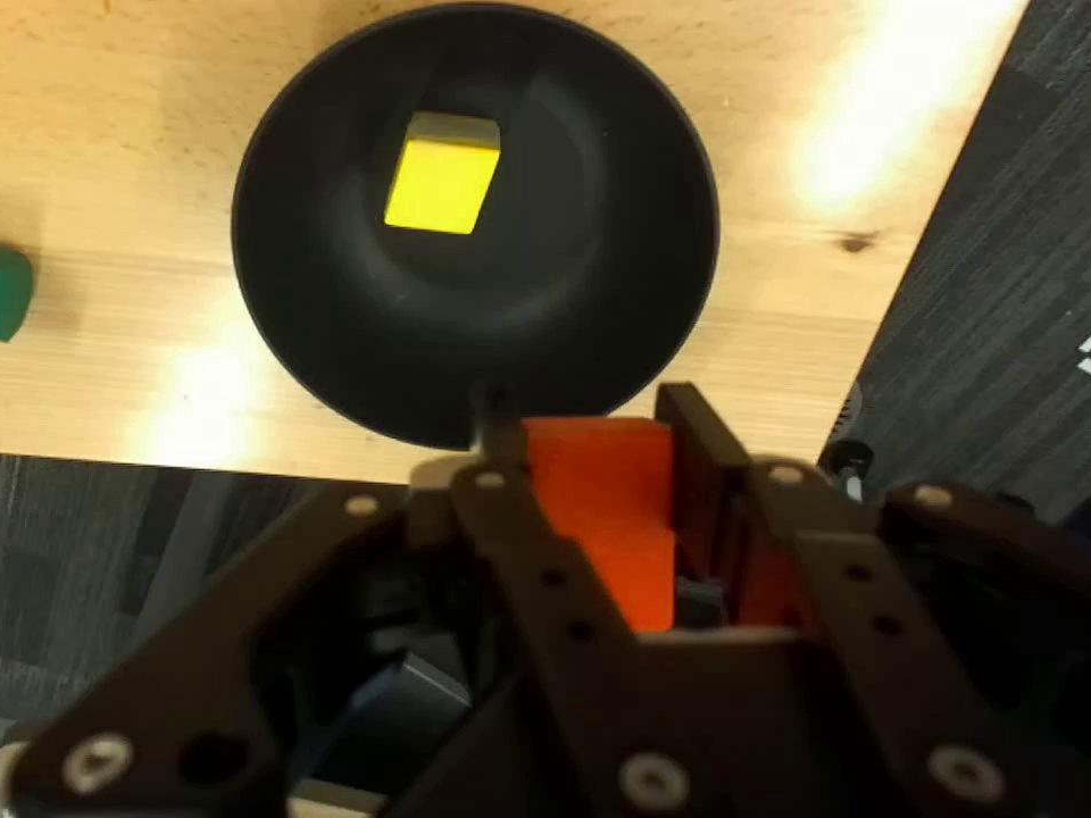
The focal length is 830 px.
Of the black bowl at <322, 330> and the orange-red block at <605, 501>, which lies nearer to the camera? the orange-red block
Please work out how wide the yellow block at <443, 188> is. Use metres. 0.033 m
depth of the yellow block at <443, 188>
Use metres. 0.301 m
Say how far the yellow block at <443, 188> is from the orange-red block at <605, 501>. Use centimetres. 18.5 cm
